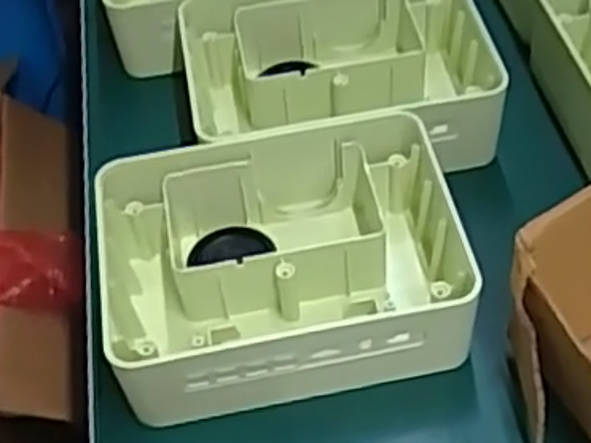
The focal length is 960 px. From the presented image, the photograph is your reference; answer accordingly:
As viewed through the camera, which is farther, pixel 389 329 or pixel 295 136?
pixel 295 136

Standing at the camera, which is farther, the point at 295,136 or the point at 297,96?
the point at 297,96

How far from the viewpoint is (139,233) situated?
16.55 inches

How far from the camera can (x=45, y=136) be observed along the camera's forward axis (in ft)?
3.770

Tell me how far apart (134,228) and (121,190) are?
0.062ft

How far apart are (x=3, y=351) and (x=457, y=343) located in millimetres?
623

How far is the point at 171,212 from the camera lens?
0.422m

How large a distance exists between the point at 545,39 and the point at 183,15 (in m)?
0.182

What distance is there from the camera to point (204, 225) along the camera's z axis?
1.410ft

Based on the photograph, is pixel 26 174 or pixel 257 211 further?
pixel 26 174

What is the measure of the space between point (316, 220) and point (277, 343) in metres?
0.107

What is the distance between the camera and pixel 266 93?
0.467 meters

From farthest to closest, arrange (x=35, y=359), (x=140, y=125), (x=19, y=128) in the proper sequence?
(x=19, y=128) → (x=35, y=359) → (x=140, y=125)

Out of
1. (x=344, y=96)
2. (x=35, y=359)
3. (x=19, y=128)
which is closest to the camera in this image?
(x=344, y=96)

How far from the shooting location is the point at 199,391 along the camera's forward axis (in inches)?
14.40

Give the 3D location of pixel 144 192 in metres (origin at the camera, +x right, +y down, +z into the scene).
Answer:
(-0.064, -0.012, 0.409)

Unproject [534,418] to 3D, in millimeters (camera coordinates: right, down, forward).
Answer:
(87, 71, 349)

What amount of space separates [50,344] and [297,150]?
23.03 inches

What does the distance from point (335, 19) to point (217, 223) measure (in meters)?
0.129

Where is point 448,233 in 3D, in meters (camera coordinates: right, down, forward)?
(0.063, 0.005, 0.399)

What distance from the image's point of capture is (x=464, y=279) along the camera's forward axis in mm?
367

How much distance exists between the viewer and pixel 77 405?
95.0 centimetres

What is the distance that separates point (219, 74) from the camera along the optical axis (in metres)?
0.499
